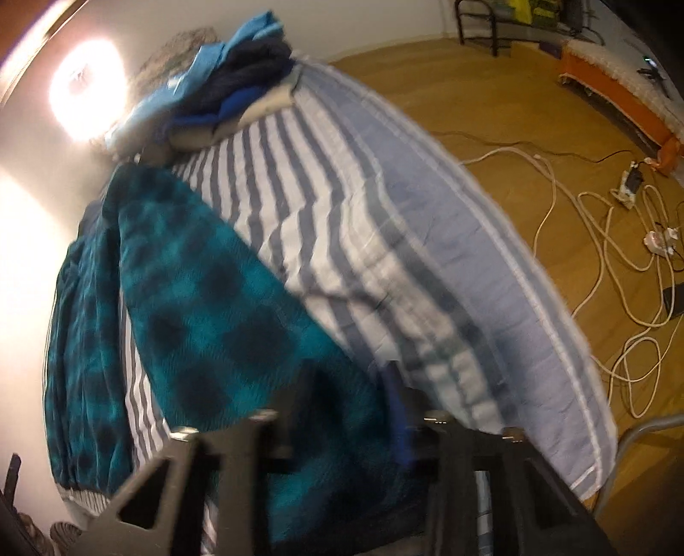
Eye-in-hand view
Which is nearer in depth, pixel (269, 467) or pixel (476, 220)? pixel (269, 467)
From the camera's point of view, is pixel (160, 391) or pixel (197, 256) farther away? pixel (197, 256)
Please determine how far apart pixel (467, 253) and pixel (197, 256) are. 6.7 inches
